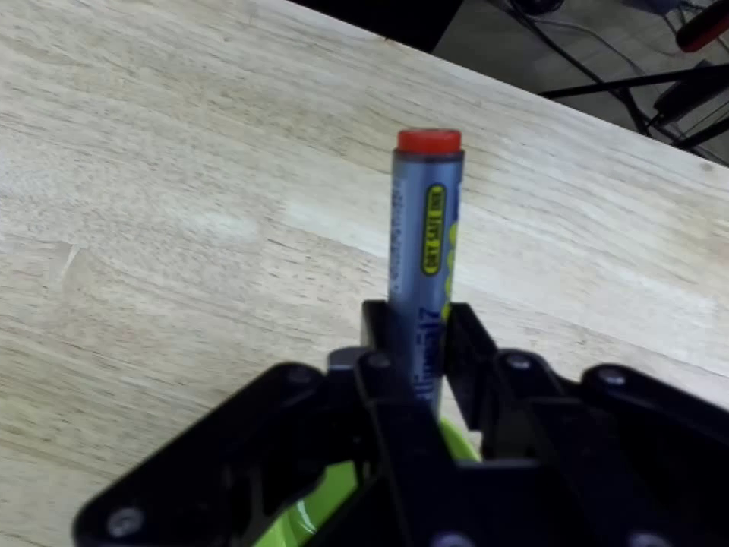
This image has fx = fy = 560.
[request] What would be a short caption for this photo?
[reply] Gripper holding a marker
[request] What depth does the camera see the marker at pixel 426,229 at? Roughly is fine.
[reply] 6 in
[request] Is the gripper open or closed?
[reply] The gripper is closed around an object.
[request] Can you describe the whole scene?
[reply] A black gripper holds a grey marker with a red end above a light wooden surface. Something bright green is partly visible beneath the gripper. Past the edge of the wood, there are cables and dark objects in the background.
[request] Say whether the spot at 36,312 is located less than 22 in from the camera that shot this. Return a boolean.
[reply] true
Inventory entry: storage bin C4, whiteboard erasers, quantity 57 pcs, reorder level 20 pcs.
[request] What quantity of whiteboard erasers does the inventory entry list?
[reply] The entry lists 57 pcs of whiteboard erasers.
